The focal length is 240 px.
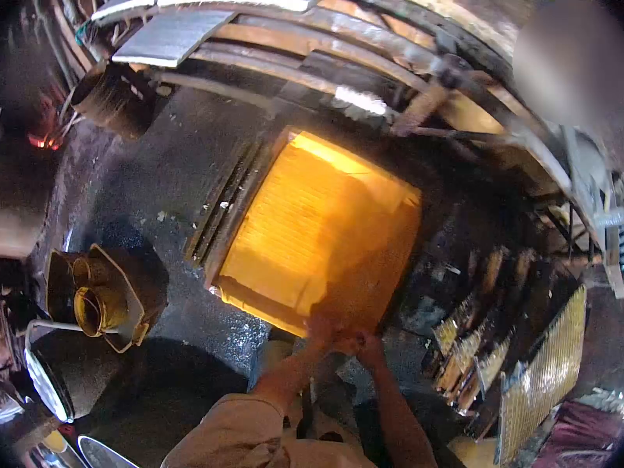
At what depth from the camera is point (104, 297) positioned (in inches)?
31.78

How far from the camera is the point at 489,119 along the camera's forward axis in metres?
0.988

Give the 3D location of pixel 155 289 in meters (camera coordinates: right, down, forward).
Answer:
(-0.925, 0.324, 1.172)

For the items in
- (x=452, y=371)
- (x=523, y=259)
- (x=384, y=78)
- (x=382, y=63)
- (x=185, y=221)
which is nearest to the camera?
(x=523, y=259)

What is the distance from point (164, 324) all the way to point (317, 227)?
3.699 feet

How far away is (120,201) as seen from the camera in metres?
1.199

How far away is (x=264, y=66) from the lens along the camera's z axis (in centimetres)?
76.8

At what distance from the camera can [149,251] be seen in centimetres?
119.0

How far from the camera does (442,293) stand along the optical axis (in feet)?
4.084

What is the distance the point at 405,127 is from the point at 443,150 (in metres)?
0.622

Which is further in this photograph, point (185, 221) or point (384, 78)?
point (185, 221)

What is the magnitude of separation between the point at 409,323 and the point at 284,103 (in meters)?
1.293

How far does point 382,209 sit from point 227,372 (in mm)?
1249

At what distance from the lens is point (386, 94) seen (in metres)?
1.052

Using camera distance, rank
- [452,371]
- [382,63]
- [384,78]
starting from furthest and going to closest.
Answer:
[384,78], [382,63], [452,371]

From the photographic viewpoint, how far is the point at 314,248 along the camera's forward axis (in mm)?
719

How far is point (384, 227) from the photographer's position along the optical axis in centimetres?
72.3

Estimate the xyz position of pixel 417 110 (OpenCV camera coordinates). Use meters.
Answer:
(0.325, -0.382, 0.621)

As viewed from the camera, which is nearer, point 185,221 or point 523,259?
point 523,259

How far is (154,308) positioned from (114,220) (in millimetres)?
641

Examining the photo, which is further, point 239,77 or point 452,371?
point 239,77

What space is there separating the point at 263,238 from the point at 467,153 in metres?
1.170

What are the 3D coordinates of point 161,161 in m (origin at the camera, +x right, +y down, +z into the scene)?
(-0.931, -0.453, 1.231)
